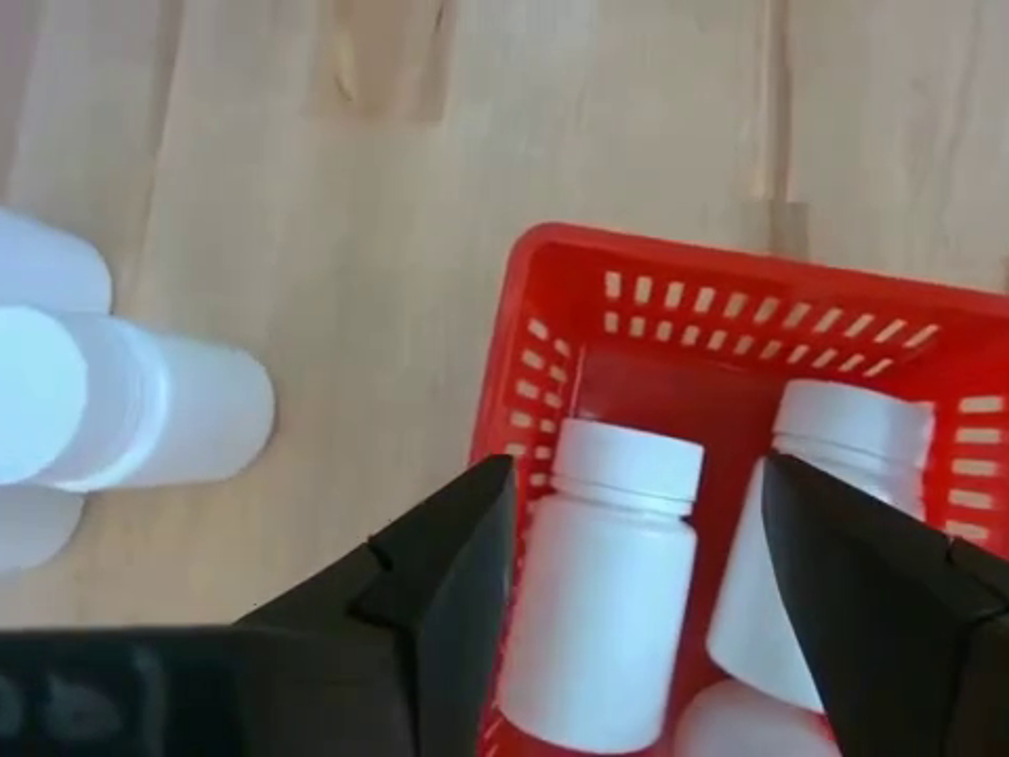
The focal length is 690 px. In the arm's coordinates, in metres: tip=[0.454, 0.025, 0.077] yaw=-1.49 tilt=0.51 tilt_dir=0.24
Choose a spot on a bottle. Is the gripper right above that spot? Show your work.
Bottle: pixel (604, 581)
Where the gripper would land: (654, 484)
Offset right in the image ≈ -0.012 m
Offset up in the image ≈ -0.021 m
Image right, in the arm's axes = (cos(yaw), sin(yaw)) = (cos(-1.49), sin(-1.49)) = (0.081, -0.997)
Image up, in the arm's axes = (-sin(yaw), cos(yaw)) = (0.997, 0.081)
Move = offset right × image right + offset up × image up = -0.012 × (0.081, -0.997) + (-0.021) × (0.997, 0.081) = (-0.022, 0.010) m
Target = tip + move = (0.454, 0.025) + (-0.022, 0.010) = (0.432, 0.035) m
Distance to move = √((-0.022)² + 0.010²) = 0.024 m
Lined up (within 0.02 m)? 0.024 ≥ 0.02, so no
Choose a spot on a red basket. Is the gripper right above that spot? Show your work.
Red basket: pixel (661, 333)
Where the gripper would land: (654, 484)
Offset right in the image ≈ 0.002 m
Offset up in the image ≈ 0.039 m
Image right, in the arm's axes = (cos(yaw), sin(yaw)) = (cos(-1.49), sin(-1.49)) = (0.081, -0.997)
Image up, in the arm's axes = (-sin(yaw), cos(yaw)) = (0.997, 0.081)
Move = offset right × image right + offset up × image up = 0.002 × (0.081, -0.997) + 0.039 × (0.997, 0.081) = (0.039, 0.001) m
Target = tip + move = (0.454, 0.025) + (0.039, 0.001) = (0.493, 0.026) m
Distance to move = √(0.039² + 0.001²) = 0.039 m
Lined up (within 0.02 m)? 0.039 ≥ 0.02, so no
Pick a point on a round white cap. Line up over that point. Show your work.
Round white cap: pixel (631, 461)
Where the gripper would land: (654, 484)
Offset right in the image ≈ -0.006 m
Offset up in the image ≈ 0.005 m
Image right, in the arm's axes = (cos(yaw), sin(yaw)) = (cos(-1.49), sin(-1.49)) = (0.081, -0.997)
Image up, in the arm's axes = (-sin(yaw), cos(yaw)) = (0.997, 0.081)
Move = offset right × image right + offset up × image up = -0.006 × (0.081, -0.997) + 0.005 × (0.997, 0.081) = (0.004, 0.006) m
Target = tip + move = (0.454, 0.025) + (0.004, 0.006) = (0.458, 0.031) m
Distance to move = √(0.004² + 0.006²) = 0.007 m
Lined up before moving (within 0.02 m)? 0.007 < 0.02, so yes
